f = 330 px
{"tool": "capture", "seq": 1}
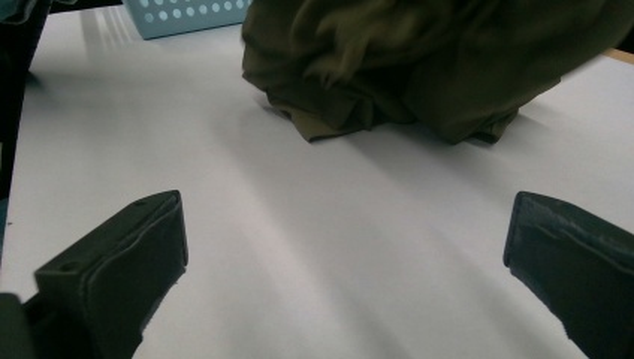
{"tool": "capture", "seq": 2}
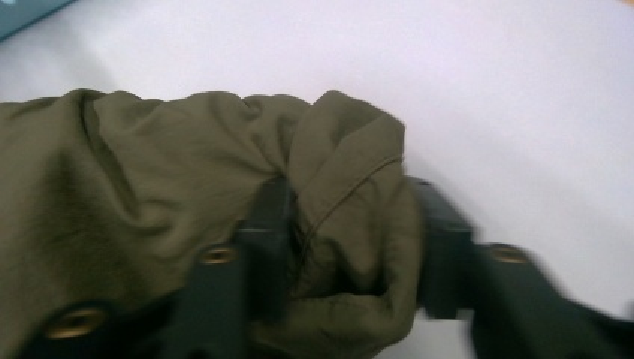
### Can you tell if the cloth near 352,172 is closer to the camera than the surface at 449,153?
Yes.

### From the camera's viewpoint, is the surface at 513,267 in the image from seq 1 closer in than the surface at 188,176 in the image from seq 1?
Yes.

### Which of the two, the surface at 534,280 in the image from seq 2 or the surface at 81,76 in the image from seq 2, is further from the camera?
surface at 81,76 in the image from seq 2

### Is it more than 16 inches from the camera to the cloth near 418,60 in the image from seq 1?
No.

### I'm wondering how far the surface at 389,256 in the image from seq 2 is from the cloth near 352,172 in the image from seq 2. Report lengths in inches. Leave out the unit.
1.0

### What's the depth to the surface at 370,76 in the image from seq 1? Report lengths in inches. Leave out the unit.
8.4

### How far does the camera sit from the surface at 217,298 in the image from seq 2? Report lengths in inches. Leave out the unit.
2.3

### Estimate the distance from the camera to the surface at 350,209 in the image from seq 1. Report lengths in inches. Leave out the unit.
7.1

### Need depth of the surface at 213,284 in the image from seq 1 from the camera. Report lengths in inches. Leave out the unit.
5.8

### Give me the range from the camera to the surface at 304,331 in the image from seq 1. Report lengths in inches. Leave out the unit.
5.2

